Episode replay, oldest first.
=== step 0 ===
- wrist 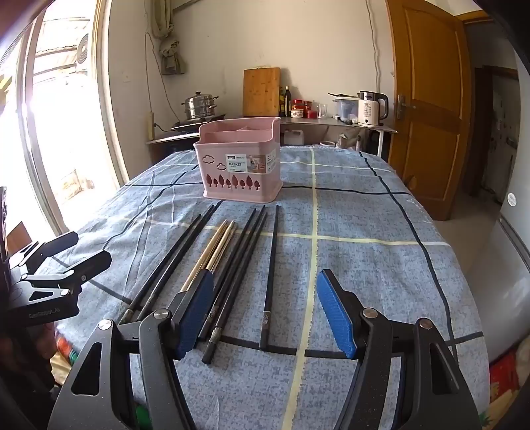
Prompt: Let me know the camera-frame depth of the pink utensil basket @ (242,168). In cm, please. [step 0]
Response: About 33.7 centimeters

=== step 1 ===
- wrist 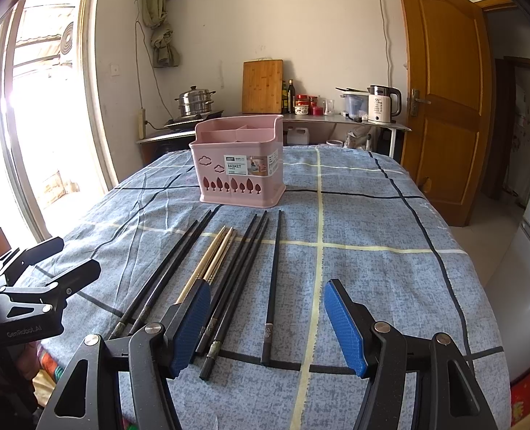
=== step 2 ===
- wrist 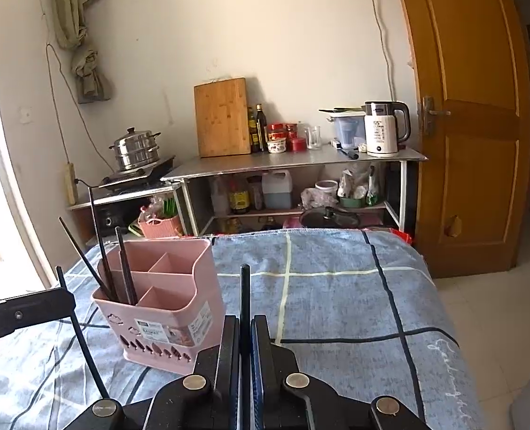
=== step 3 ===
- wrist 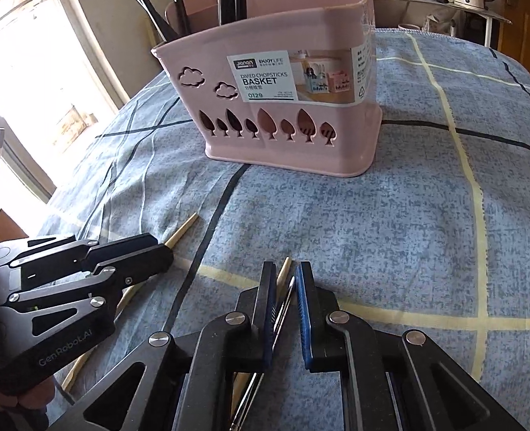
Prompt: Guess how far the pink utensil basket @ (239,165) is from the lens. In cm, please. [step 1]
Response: About 34.4 centimeters

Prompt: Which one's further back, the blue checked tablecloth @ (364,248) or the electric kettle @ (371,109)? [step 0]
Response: The electric kettle

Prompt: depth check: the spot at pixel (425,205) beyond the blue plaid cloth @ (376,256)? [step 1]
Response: Yes

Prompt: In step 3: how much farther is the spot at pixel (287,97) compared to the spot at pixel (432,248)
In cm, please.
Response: About 2.2 centimeters

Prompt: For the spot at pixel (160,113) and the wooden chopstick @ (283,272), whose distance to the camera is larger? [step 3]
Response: The spot at pixel (160,113)

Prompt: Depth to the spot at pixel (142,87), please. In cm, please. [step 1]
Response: About 131.0 centimeters

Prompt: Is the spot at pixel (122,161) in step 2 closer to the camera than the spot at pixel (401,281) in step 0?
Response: No

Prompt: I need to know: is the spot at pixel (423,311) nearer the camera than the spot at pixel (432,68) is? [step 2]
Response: Yes

